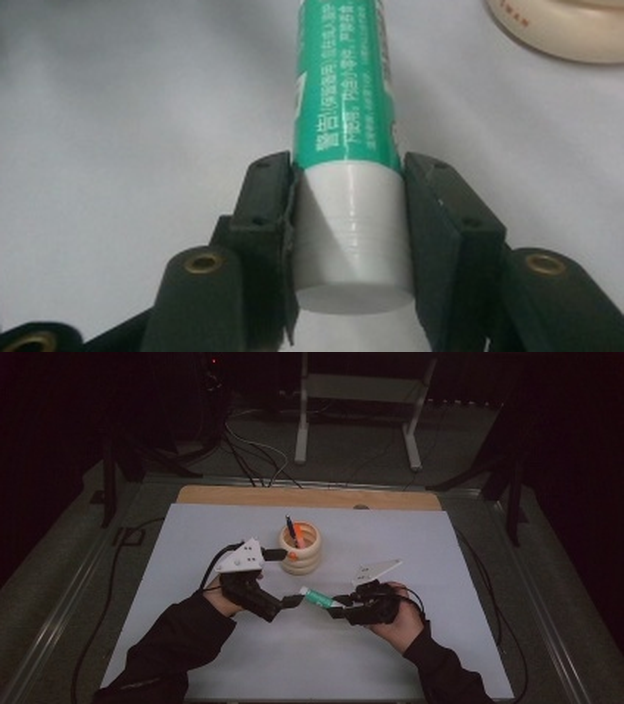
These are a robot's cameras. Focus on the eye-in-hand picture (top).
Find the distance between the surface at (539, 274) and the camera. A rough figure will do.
Approx. 7 centimeters
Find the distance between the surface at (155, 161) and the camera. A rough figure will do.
Approx. 23 centimeters
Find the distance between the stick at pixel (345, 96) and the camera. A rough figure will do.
Approx. 9 centimeters
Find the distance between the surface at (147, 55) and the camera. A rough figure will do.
Approx. 26 centimeters
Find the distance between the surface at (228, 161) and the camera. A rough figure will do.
Approx. 22 centimeters
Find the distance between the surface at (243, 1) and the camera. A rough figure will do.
Approx. 27 centimeters
